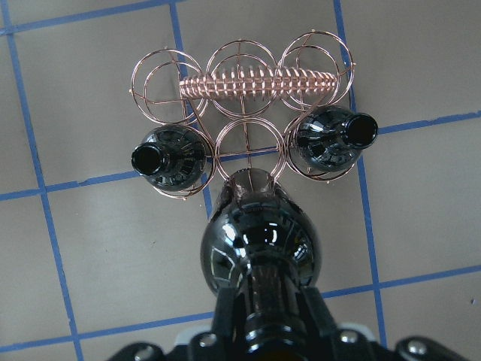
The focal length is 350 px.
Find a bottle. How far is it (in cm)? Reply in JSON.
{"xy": [169, 158], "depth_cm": 28.8}
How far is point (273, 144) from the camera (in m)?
0.52
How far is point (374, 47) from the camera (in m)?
0.51
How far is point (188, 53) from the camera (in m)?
0.51
